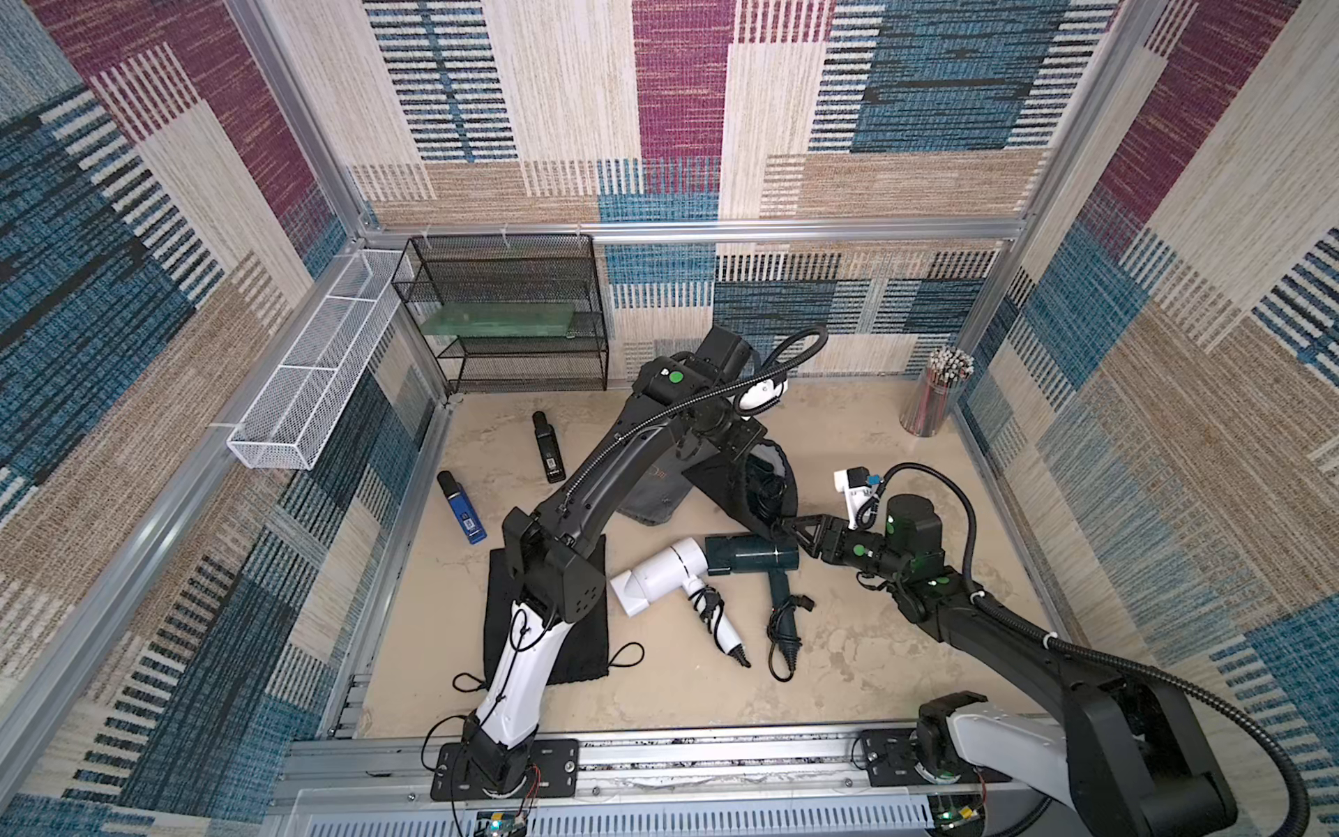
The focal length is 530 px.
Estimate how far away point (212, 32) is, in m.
0.660
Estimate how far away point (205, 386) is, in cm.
64.5
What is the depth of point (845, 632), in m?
0.872
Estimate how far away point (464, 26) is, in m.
0.722
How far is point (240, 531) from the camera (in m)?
0.693
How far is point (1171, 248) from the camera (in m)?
0.697
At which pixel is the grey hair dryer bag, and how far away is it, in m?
(653, 497), 1.028 m
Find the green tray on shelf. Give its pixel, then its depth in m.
(506, 319), 1.085 m
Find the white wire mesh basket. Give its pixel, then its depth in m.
(289, 419), 0.720 m
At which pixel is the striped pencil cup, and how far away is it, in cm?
(925, 413), 108.0 cm
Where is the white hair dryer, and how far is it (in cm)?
(658, 570), 89.1 cm
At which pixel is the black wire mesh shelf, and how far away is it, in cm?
(496, 312), 108.9 cm
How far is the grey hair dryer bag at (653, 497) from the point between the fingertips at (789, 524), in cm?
29.2
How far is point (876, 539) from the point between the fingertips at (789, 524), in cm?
14.3
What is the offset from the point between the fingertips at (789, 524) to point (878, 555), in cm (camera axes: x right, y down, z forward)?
9.7, 2.4, -11.6
